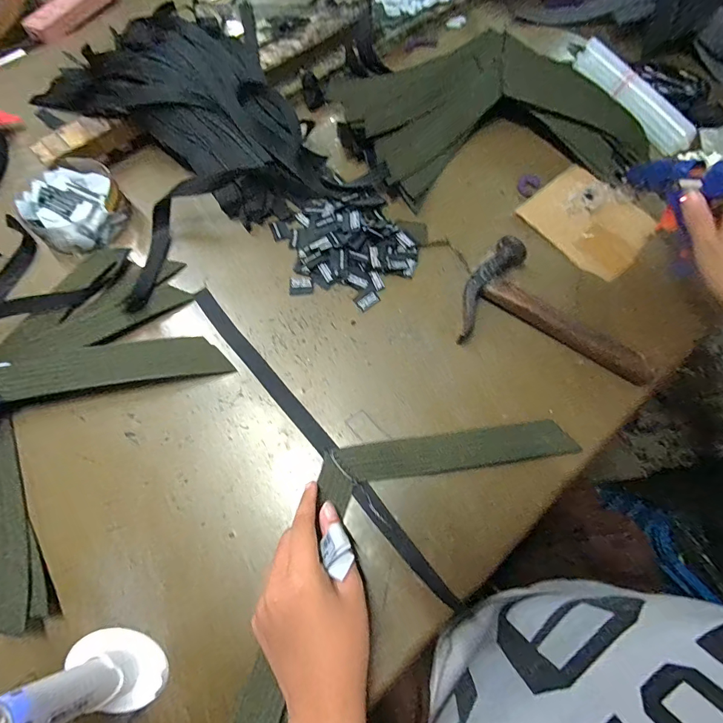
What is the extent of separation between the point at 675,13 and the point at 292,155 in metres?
0.58

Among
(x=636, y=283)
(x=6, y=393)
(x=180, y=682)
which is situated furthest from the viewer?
(x=636, y=283)

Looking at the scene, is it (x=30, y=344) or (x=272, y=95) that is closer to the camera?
(x=30, y=344)

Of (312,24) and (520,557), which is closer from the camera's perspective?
(520,557)

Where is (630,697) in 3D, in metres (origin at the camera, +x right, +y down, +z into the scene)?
(0.135, 0.169, 0.194)

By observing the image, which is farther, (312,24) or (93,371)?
(312,24)

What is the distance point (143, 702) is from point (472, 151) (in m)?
0.61

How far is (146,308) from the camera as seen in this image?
0.39 metres

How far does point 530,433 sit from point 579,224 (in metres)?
0.25

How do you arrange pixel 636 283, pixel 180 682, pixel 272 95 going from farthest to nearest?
pixel 272 95
pixel 636 283
pixel 180 682

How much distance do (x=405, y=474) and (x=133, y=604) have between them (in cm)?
23.5

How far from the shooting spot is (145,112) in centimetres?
43.6

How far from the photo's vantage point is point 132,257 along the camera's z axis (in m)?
0.42

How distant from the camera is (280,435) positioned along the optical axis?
1.141ft

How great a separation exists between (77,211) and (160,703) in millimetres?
454

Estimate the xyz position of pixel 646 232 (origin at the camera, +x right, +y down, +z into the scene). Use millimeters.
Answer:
(318, -144, 431)

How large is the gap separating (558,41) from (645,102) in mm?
185

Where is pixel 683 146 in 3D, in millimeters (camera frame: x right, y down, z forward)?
(386, -257, 463)

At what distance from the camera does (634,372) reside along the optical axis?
357 millimetres

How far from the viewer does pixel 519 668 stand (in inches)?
10.25

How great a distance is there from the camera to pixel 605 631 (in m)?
0.23

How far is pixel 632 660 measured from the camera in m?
0.21

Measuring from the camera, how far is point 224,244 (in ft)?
1.39
